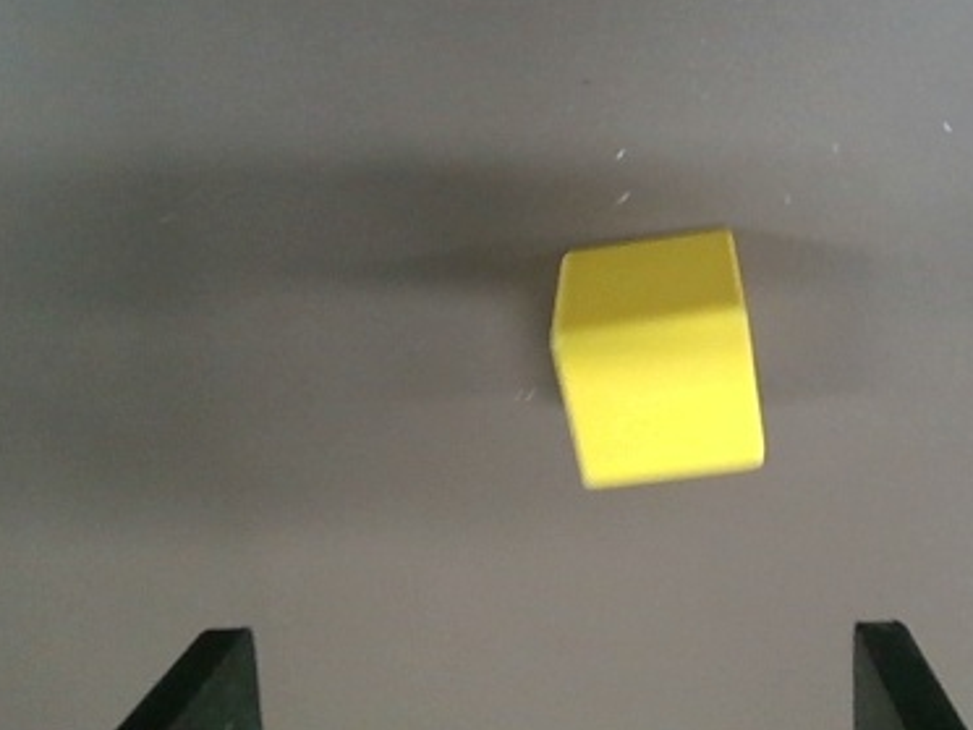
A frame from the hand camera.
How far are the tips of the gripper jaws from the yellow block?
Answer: About 110 millimeters
